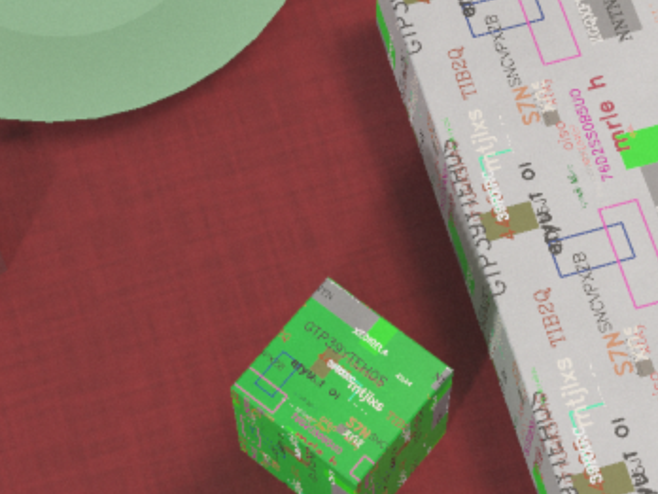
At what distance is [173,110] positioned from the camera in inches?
37.69

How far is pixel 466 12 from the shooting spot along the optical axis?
2.993ft

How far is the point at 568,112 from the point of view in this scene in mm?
890

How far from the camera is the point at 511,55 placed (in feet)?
2.961

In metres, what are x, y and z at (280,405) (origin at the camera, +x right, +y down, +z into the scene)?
(-0.020, 0.065, 0.808)

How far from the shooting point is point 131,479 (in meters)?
0.882

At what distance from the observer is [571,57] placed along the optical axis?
0.902m

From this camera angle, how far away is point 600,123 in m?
0.888

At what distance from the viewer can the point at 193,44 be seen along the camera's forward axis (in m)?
0.957

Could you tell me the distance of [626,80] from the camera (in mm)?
897
